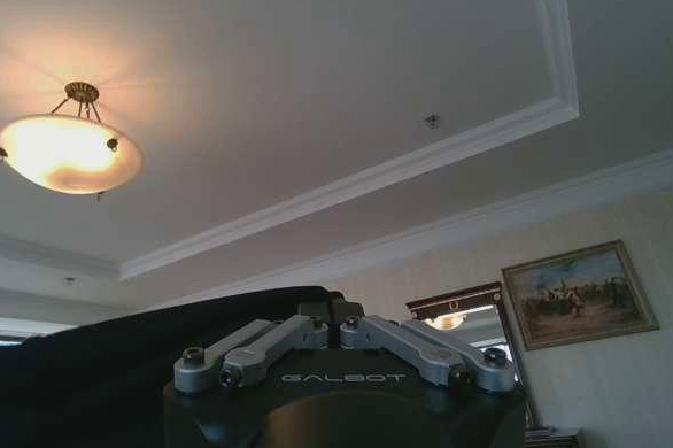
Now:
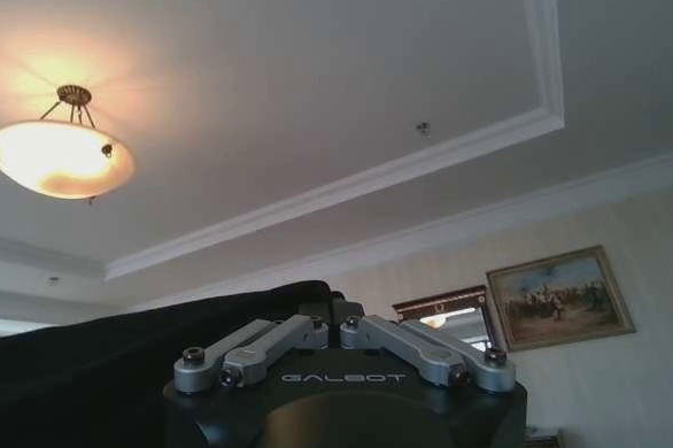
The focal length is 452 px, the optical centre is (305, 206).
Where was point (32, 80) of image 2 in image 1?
[41, 78]
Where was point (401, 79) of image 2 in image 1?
[408, 70]
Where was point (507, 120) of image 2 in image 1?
[519, 111]
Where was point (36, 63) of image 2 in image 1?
[43, 60]
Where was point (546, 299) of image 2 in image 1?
[564, 295]
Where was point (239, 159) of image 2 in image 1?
[247, 155]
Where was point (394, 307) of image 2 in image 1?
[408, 305]
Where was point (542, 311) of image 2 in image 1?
[560, 309]
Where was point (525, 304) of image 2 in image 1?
[542, 302]
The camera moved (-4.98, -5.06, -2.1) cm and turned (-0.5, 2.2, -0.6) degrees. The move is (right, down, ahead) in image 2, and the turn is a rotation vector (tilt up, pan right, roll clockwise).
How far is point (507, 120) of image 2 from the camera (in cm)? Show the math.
Same point in image 1: (519, 111)
Lens distortion: small
Corrected for the turn = (519, 111) rotated by (0.5, -2.2, 0.6) degrees = (499, 111)
Shift in y = 111 - 120 = -9 px, too small to triangulate
Depth: about 268.9 cm
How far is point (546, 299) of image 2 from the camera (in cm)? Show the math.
Same point in image 1: (564, 295)
Lens distortion: small
Corrected for the turn = (564, 295) rotated by (0.5, -2.2, 0.6) degrees = (540, 292)
Shift in y = 292 - 299 = -7 px, too small to triangulate
Depth: about 321.6 cm
